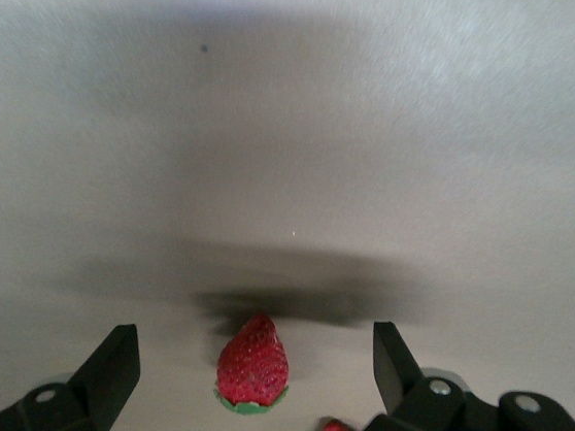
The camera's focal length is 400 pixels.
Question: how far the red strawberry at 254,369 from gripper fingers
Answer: ~0.6 inches

